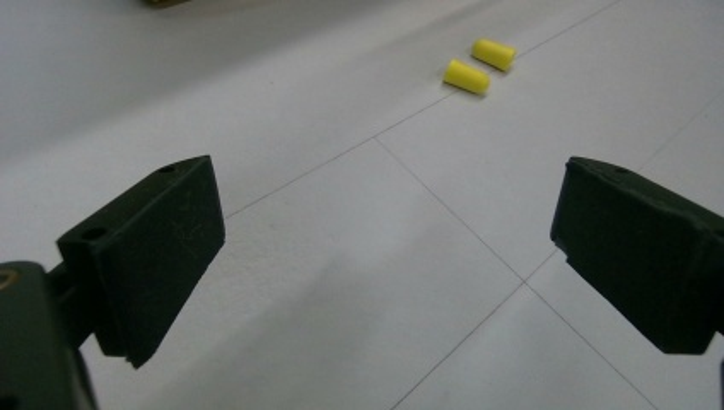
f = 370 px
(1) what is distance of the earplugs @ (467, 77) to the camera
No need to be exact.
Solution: The distance between the lens and the earplugs @ (467, 77) is 20 centimeters.
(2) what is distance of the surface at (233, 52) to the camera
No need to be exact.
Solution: The distance between the lens and the surface at (233, 52) is 21 centimeters.
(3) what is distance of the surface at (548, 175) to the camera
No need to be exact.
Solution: The distance between the lens and the surface at (548, 175) is 17 centimeters.
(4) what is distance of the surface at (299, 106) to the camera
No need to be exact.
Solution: The distance between the lens and the surface at (299, 106) is 19 centimeters.
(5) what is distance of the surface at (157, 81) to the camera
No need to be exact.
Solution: The distance between the lens and the surface at (157, 81) is 19 centimeters.
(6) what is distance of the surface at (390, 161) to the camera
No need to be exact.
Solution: The distance between the lens and the surface at (390, 161) is 17 centimeters.
